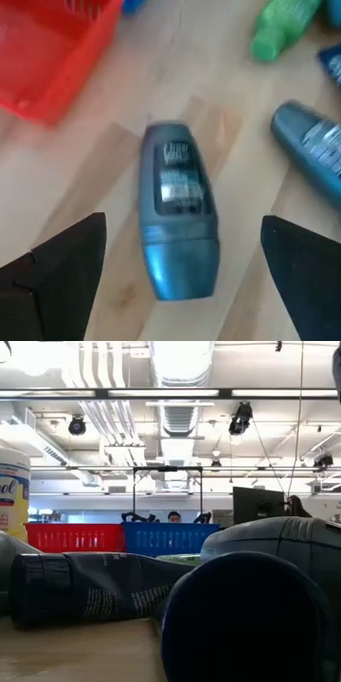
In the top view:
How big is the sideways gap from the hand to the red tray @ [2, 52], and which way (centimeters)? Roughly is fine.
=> 12 centimeters to the left
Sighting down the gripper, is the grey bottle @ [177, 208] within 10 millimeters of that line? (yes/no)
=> No
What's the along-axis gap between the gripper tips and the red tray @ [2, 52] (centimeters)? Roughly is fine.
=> 14 centimeters
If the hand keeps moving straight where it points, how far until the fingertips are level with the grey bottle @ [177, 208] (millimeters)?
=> 62 millimeters
